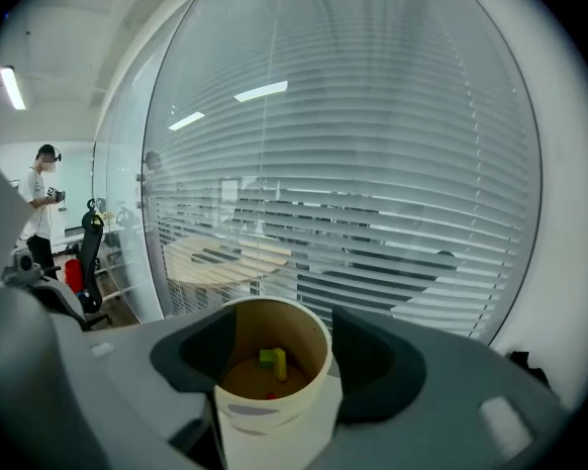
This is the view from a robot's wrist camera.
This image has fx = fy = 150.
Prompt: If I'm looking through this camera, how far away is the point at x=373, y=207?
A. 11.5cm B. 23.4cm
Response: B. 23.4cm

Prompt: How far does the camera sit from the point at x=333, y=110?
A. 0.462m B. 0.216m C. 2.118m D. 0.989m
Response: B. 0.216m

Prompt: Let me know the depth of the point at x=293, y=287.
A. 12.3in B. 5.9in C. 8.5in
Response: A. 12.3in

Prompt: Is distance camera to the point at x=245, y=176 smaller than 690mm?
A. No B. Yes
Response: B. Yes

